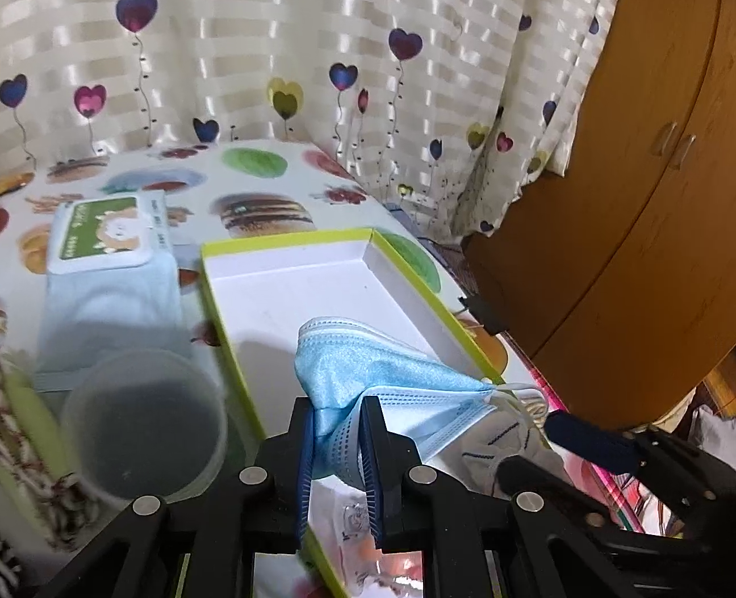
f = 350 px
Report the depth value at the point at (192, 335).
I'd say 0.207 m.
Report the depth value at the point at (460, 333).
I'd say 0.243 m.
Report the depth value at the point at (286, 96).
I'd say 0.497 m.
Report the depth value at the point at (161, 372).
I'd say 0.122 m.
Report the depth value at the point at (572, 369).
I'd say 0.849 m.
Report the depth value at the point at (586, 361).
I'd say 0.811 m.
